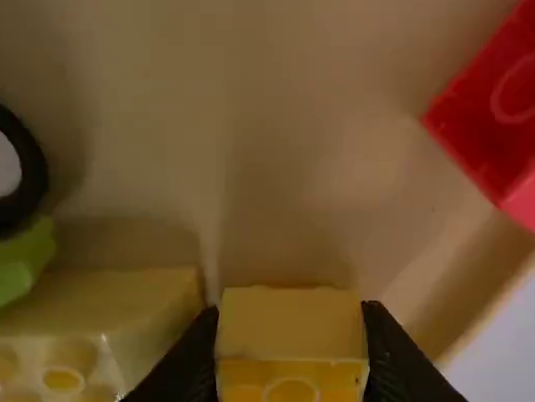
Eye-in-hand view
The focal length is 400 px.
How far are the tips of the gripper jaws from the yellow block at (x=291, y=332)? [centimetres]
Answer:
1.8 cm
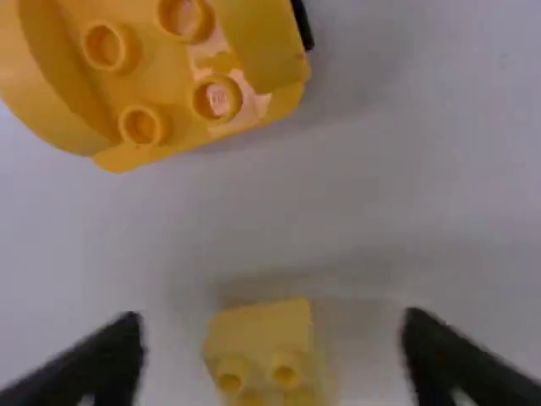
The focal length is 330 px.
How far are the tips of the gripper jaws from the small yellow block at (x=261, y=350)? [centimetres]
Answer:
0.7 cm
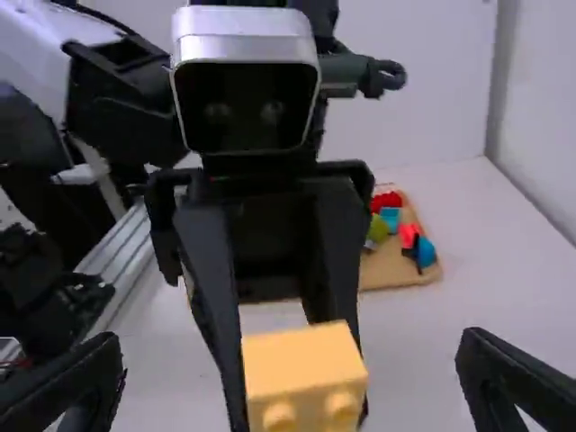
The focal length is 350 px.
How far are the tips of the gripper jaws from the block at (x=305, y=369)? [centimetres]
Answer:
0.6 cm
